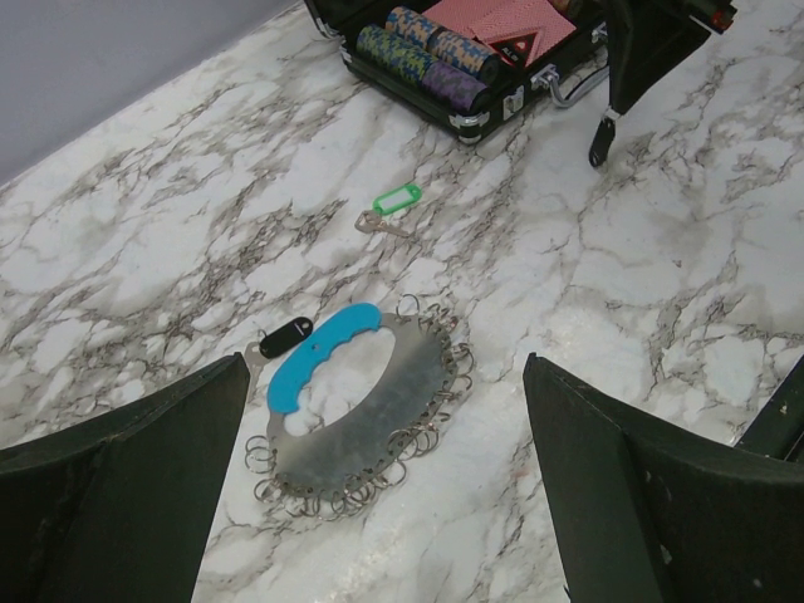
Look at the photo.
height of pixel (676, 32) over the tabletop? It's 4.9 inches up.
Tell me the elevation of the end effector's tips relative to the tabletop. The tips are 8.8 inches up.
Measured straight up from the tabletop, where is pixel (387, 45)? It's 1.8 inches up.
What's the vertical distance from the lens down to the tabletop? It's 14.2 inches up.
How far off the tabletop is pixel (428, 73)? It's 1.7 inches up.
